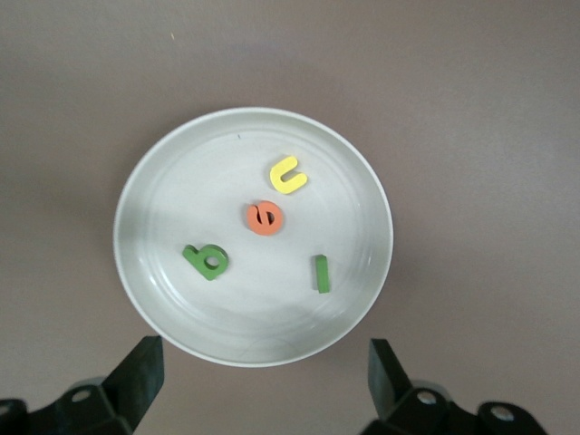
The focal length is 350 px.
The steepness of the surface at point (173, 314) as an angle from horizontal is 38°.
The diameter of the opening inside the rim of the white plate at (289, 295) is 19.1 cm.
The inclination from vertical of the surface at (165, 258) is 75°.
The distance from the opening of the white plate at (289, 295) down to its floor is 2.5 cm.
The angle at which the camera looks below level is 73°.
